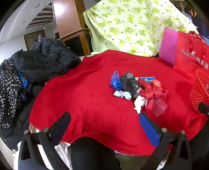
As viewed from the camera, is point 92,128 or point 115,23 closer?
point 92,128

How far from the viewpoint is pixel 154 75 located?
1.491 feet

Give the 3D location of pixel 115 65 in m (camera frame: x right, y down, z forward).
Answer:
(0.093, -0.213, 0.673)

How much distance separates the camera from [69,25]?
0.752m

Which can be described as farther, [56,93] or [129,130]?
[56,93]

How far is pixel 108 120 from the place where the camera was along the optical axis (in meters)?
0.302

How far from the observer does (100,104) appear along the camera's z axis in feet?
1.216

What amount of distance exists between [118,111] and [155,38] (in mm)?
1036

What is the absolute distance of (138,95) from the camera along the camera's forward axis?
0.311 meters

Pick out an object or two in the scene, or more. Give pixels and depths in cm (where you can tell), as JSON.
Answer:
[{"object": "red foil ball", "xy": [156, 83], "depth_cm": 30.1}, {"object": "red cloth", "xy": [85, 101], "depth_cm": 40.1}, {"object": "green clover quilt", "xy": [130, 26], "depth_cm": 79.3}, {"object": "red ribbon bow", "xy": [154, 94], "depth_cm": 25.2}, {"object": "pink cushion", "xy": [168, 49]}, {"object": "blue plastic bag", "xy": [115, 81], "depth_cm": 40.2}]

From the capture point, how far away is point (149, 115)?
0.882 ft

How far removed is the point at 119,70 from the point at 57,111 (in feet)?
1.627

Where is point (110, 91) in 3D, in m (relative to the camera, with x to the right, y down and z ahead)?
(0.033, 0.009, 0.423)

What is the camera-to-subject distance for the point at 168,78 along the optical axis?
0.400 m

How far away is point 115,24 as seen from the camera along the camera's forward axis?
2.668ft

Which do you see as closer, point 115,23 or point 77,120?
point 77,120

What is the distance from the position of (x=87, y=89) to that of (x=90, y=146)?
0.339 metres

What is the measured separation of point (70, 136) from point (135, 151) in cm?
26.1
